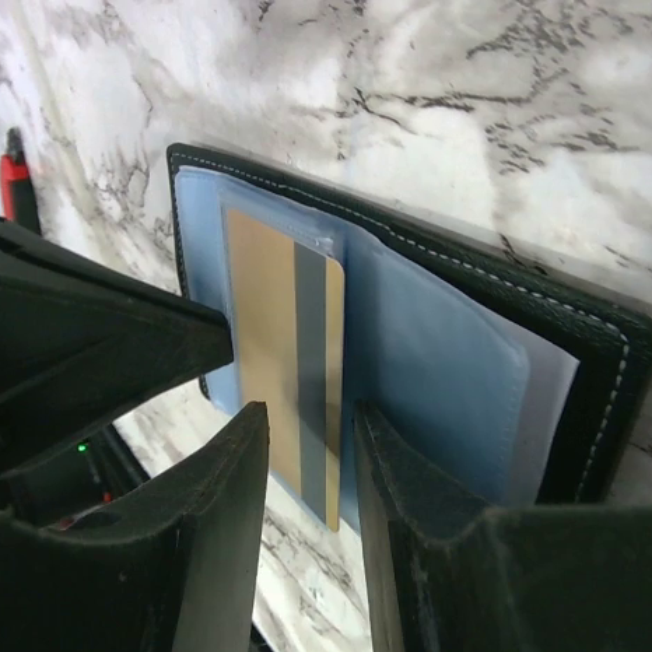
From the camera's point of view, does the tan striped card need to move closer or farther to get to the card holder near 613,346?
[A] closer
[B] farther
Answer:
A
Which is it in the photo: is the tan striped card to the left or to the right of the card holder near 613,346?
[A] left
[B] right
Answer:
A
